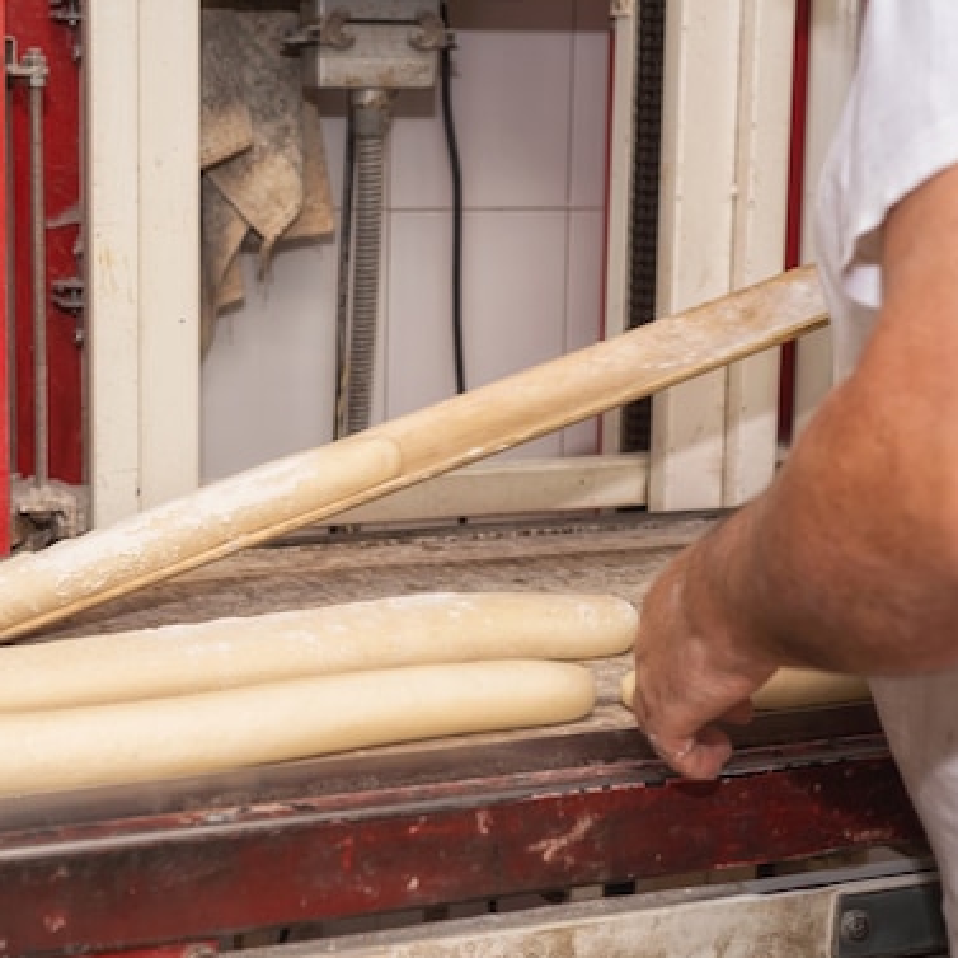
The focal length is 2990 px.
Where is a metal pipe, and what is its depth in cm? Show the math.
Pixel: (39, 268)
Opposite edges: (34, 49), (39, 481)
Size in pixels = sqrt((39 - 34)**2 + (481 - 49)**2) = 432 px
True size ~ 29.4 cm
Depth = focal length * true size / size in pixels = 2990 * 29.4 / 432 = 203.5 cm
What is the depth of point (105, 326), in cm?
198.5
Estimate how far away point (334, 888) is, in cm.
145.9
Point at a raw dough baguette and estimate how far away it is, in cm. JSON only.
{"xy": [44, 745], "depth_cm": 148.7}
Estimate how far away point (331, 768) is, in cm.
150.5
